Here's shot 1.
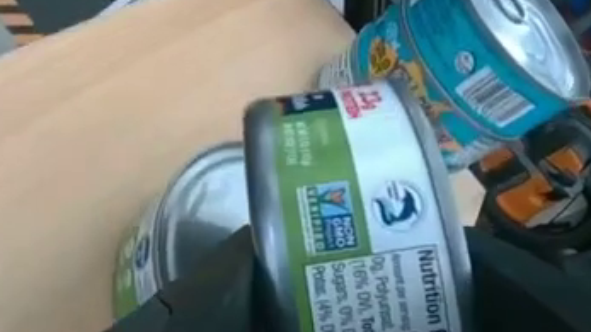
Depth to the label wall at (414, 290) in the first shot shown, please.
3.4 in, roughly.
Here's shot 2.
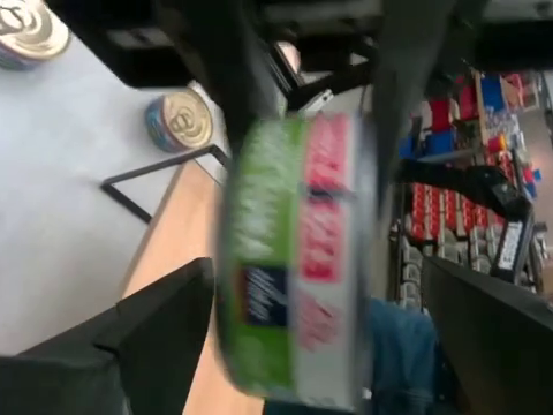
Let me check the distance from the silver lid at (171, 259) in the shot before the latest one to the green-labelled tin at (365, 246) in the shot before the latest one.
Around 2.8 in.
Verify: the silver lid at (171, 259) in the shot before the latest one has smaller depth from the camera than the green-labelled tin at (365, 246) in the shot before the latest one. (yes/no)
No.
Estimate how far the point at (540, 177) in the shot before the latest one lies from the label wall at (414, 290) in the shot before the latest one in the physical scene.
roughly 75.5 in
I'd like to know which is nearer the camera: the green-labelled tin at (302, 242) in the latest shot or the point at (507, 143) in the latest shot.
The green-labelled tin at (302, 242) in the latest shot is nearer.
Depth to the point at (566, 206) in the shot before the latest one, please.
Somewhere near 80.7 in.
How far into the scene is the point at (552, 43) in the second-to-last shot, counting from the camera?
Looks like 9.1 in.
